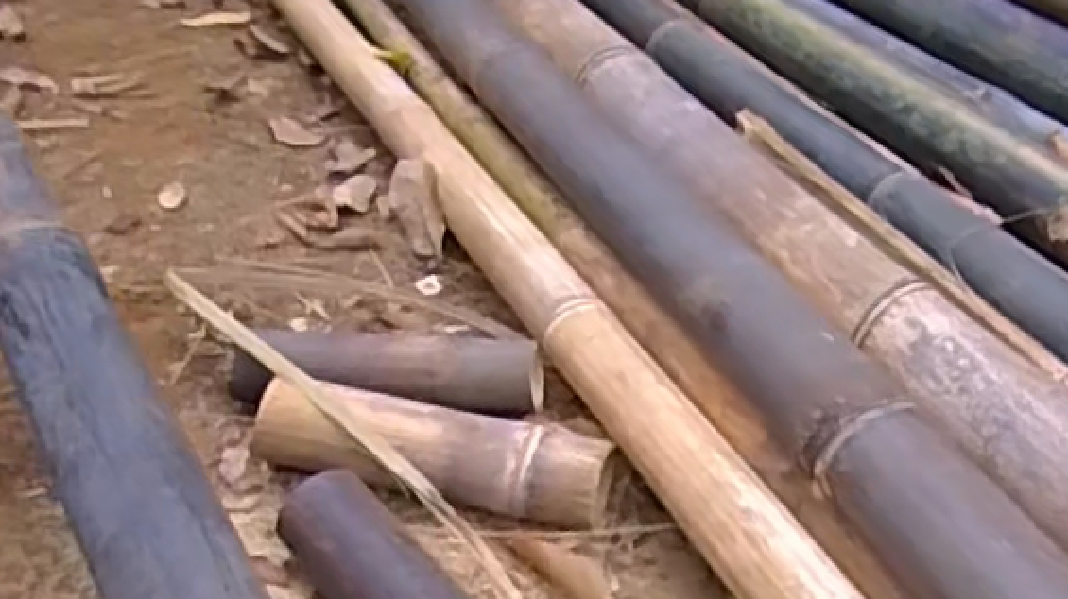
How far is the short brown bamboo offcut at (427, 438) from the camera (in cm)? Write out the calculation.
Endpoints: (254, 421), (612, 483)
True size ≈ 25.9 cm
Apparent size = sqrt((612 - 254)^2 + (483 - 421)^2) = 363 px
Focal length ≈ 1120 px
Distance = focal length * true size / apparent size = 1120 * 25.9 / 363 = 79.9 cm
